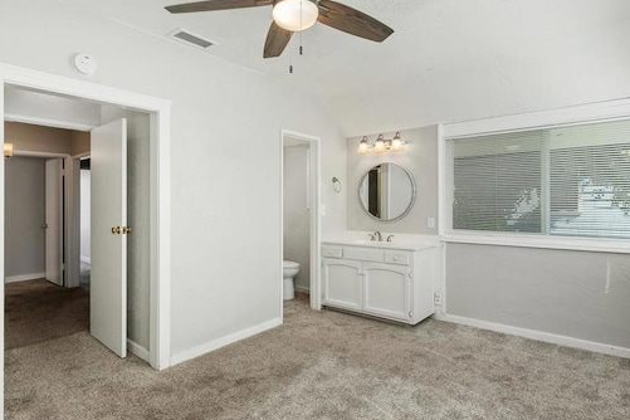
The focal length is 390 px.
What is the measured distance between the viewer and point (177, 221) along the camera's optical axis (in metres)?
2.93

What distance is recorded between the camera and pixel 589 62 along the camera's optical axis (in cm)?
302

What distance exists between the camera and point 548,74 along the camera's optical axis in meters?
3.23

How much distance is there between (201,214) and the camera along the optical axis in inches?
122

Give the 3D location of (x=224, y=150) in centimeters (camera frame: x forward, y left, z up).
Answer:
(327, 79, 52)

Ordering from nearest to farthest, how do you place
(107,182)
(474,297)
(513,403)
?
1. (513,403)
2. (107,182)
3. (474,297)

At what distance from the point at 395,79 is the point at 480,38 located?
3.08 feet

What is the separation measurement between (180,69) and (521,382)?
3348mm

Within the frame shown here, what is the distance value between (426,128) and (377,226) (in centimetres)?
124

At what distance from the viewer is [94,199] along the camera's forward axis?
10.9 feet

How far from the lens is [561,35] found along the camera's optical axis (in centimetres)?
281

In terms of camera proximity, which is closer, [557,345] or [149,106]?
[149,106]

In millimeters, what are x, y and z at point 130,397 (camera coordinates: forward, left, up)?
(2402, 1176, -1191)

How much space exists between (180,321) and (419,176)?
287 centimetres

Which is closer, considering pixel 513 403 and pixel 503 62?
pixel 513 403

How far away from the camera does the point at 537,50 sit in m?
3.00

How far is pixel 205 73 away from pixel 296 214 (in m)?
2.71

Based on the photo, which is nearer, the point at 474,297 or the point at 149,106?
the point at 149,106

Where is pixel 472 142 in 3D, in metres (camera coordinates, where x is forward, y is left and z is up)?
(4.09, -1.62, 0.70)

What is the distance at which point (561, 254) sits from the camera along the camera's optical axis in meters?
3.55

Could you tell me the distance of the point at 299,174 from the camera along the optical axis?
17.8ft

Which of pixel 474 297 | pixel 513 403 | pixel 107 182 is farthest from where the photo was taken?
pixel 474 297

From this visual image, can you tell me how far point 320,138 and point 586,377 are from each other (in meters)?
3.12
